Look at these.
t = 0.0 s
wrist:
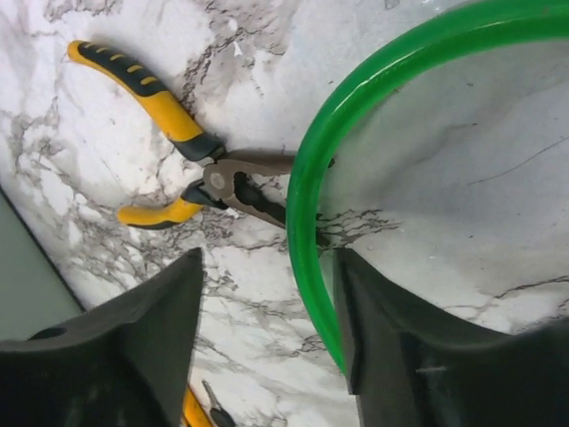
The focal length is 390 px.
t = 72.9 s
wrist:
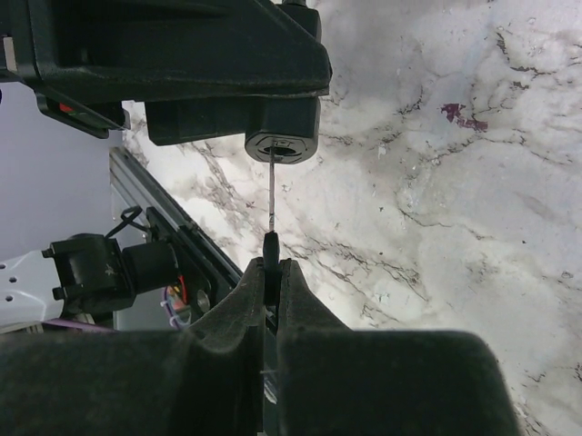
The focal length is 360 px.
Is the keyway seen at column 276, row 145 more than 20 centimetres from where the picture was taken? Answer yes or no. no
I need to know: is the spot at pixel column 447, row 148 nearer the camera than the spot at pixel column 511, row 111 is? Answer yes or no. no
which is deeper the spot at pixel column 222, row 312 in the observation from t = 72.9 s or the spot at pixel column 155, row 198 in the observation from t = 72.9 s spot at pixel column 155, row 198 in the observation from t = 72.9 s
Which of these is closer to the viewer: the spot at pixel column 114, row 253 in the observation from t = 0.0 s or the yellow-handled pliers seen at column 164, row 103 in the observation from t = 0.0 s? yellow-handled pliers seen at column 164, row 103 in the observation from t = 0.0 s
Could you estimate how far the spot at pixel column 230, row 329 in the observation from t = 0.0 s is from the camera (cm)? 28.1
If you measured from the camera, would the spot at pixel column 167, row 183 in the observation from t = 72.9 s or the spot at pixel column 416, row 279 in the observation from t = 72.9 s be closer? spot at pixel column 416, row 279 in the observation from t = 72.9 s
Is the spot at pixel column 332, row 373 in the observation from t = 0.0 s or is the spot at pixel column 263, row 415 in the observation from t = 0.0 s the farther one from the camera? spot at pixel column 263, row 415 in the observation from t = 0.0 s
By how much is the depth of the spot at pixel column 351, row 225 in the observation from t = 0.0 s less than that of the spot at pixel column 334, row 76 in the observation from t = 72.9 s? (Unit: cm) 5.9
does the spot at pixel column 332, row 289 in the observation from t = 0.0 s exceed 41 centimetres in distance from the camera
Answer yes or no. no
